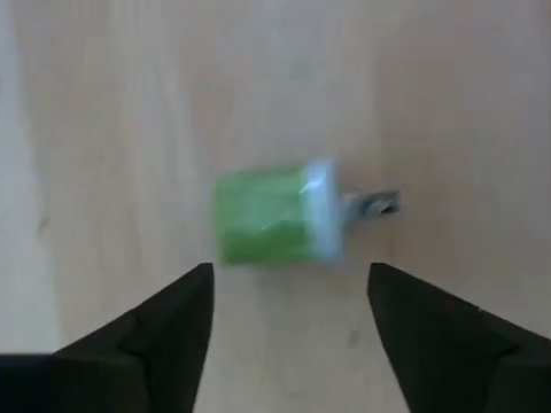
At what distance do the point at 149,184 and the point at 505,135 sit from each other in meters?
0.116

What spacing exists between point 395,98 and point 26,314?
0.170 m

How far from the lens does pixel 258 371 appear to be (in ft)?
0.429

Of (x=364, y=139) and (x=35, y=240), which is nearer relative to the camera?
(x=364, y=139)

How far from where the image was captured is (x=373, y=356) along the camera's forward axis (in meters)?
0.121

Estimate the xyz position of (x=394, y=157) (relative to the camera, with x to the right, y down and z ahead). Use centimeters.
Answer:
(3.6, -1.5, 11.5)

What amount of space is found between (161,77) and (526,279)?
0.133m

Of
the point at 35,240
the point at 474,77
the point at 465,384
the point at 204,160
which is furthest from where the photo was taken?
the point at 35,240

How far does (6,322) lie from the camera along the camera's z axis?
15.8 centimetres

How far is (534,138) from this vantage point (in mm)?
106

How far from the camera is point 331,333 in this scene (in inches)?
4.88

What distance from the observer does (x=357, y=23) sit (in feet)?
0.378

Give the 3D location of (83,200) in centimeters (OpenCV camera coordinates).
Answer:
(-7.6, -0.3, 14.3)

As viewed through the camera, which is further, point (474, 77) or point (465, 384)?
point (474, 77)

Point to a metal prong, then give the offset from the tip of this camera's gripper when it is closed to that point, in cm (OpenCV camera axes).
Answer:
(378, 204), offset (2.8, -2.1, 0.7)

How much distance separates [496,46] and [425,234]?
0.056 metres

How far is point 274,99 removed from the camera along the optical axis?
12.3cm

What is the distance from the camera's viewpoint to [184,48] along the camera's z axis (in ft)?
0.422
